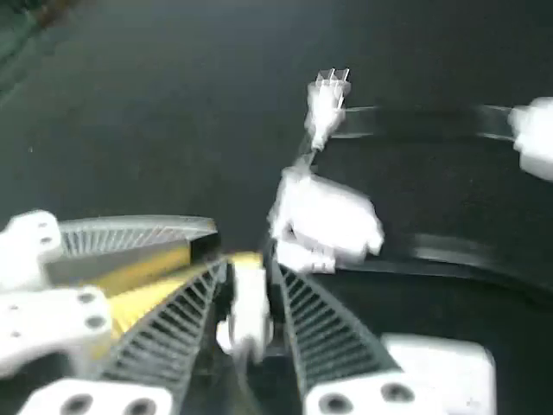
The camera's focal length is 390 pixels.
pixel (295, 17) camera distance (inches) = 14.5
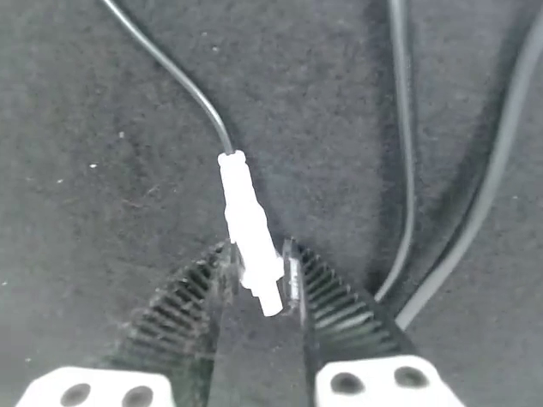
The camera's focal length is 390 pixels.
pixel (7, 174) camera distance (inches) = 5.4
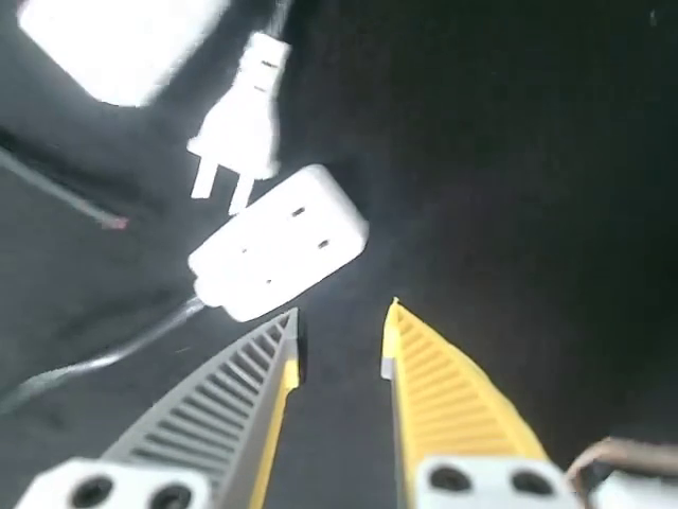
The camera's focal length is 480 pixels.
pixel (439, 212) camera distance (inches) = 6.3
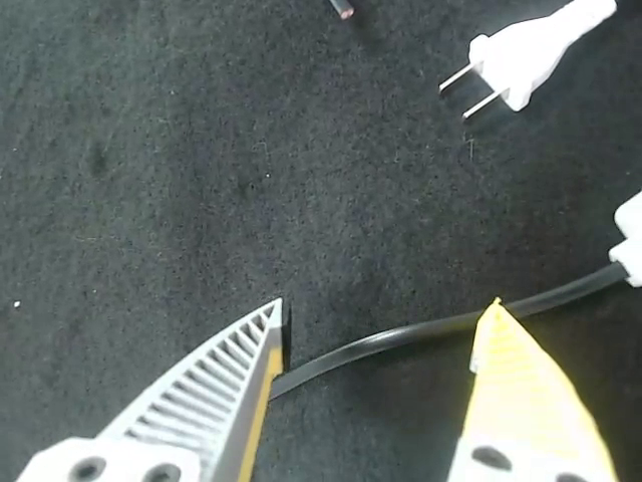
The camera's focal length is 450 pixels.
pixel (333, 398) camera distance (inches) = 5.6
